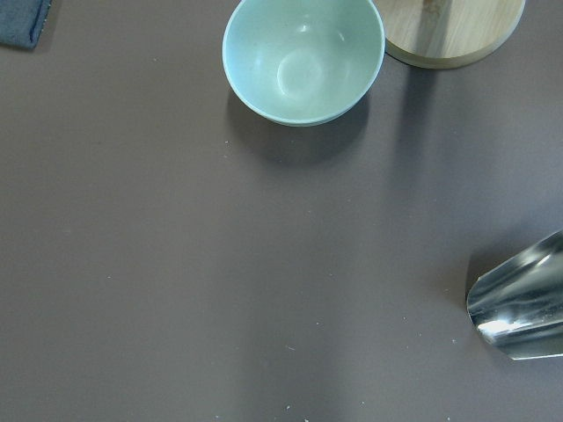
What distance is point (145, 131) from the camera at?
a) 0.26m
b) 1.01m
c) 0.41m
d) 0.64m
c)
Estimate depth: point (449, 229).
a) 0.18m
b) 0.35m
b)
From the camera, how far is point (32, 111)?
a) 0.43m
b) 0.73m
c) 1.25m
a)
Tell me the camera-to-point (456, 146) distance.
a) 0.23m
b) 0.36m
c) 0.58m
b)
